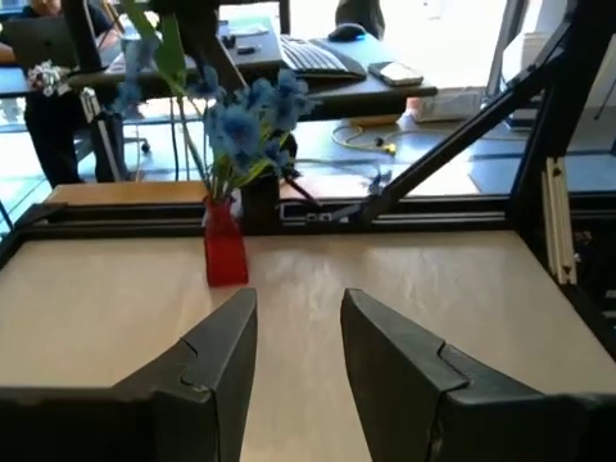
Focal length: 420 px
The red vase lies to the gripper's left.
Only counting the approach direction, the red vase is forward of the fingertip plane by 14.3 inches.
